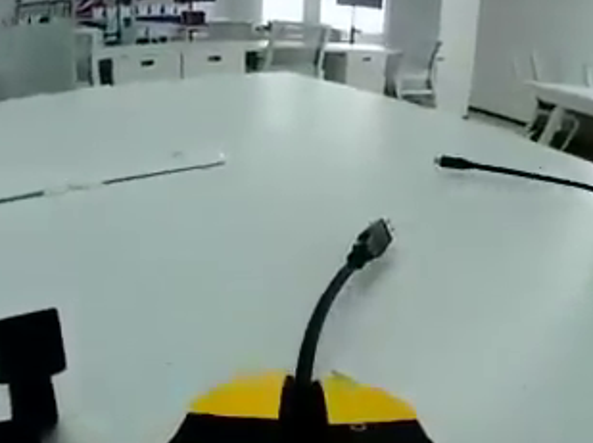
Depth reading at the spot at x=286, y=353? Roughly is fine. Close to 17 cm.
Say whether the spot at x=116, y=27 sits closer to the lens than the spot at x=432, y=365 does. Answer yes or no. No.
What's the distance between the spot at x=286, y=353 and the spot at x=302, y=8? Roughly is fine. Roughly 678 cm.
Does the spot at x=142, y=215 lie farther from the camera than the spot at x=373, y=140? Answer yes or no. No.
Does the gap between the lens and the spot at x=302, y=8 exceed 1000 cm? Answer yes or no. No.
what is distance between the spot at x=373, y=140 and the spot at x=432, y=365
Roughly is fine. About 35 cm apart.
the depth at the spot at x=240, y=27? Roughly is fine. It's 374 cm away.
